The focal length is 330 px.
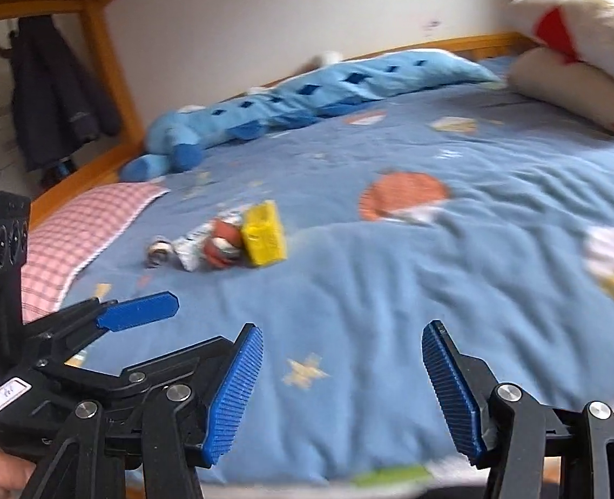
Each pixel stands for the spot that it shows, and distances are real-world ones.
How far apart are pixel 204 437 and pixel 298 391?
0.664 ft

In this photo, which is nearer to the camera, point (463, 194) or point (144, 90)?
point (463, 194)

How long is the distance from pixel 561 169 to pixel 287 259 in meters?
0.39

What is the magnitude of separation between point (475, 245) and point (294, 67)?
120.3cm

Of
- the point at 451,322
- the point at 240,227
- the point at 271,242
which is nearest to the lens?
the point at 451,322

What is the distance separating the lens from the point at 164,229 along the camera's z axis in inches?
27.42

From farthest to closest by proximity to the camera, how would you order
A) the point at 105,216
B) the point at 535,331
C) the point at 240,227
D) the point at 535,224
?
1. the point at 105,216
2. the point at 240,227
3. the point at 535,224
4. the point at 535,331

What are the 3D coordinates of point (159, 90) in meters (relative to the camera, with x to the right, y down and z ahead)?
(-0.698, -0.724, 1.300)

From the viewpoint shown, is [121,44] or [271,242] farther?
[121,44]

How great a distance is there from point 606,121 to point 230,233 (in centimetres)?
71.8

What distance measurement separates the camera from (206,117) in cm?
119.2

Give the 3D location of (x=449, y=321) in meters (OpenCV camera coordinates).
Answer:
(0.119, 0.061, 0.256)

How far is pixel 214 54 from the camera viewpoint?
121.1 centimetres

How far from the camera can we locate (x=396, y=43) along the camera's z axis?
113.1 centimetres

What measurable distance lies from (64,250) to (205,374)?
0.73m

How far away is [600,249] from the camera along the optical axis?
0.762 ft

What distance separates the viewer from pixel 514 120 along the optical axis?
1.989 ft

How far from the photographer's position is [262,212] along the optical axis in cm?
44.2

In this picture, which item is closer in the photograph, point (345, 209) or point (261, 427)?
point (261, 427)

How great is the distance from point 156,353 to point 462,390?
356 mm

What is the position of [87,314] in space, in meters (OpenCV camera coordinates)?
(-0.140, 0.041, 0.174)

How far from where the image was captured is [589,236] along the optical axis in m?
0.25

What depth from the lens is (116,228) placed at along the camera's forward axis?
2.525 feet
